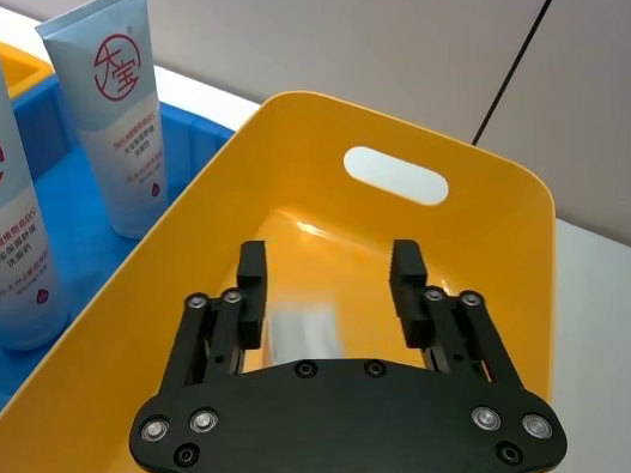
In this image, the surface at (250, 99) is behind the surface at (311, 287) by roughly 15.0 centimetres.
Measured from the camera, the surface at (212, 77) is 50.1 centimetres away.
Measured point to point, the surface at (30, 437) and the surface at (250, 99) are 40.5 centimetres apart.
Between the surface at (37, 436) and the surface at (437, 248), the one closer to the camera is the surface at (37, 436).
